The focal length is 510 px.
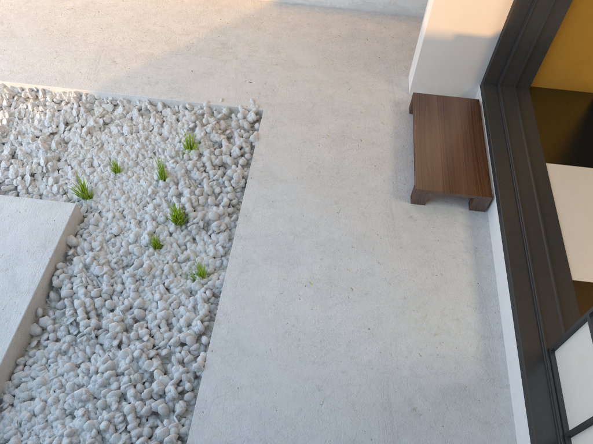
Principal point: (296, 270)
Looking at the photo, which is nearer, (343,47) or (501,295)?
(501,295)

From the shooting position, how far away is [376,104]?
9.19ft

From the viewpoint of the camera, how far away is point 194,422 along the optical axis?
1.79 meters

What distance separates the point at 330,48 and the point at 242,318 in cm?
191

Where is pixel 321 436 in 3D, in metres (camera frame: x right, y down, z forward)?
(0.09, 0.58, 1.78)

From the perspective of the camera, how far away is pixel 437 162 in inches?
95.4

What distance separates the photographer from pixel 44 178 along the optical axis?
2.41 meters

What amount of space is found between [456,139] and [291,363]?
141 centimetres

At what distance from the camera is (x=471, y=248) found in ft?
7.46

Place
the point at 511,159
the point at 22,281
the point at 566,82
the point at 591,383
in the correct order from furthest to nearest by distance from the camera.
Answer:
1. the point at 566,82
2. the point at 511,159
3. the point at 22,281
4. the point at 591,383

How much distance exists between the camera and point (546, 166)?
2.39m

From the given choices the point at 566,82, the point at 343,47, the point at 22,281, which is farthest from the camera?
the point at 343,47

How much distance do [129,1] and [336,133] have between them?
175 centimetres

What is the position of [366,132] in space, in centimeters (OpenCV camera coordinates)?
(37, -72, 267)

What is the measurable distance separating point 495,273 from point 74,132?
84.5 inches

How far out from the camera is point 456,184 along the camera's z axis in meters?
2.35

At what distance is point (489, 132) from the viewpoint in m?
2.52

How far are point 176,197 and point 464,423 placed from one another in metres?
1.57

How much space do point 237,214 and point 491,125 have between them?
1.33 m

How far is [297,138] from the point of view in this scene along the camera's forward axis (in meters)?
2.62

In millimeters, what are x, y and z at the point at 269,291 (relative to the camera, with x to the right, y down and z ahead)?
(-111, 88, 2102)

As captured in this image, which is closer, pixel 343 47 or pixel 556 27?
pixel 556 27

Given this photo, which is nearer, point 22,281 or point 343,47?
point 22,281
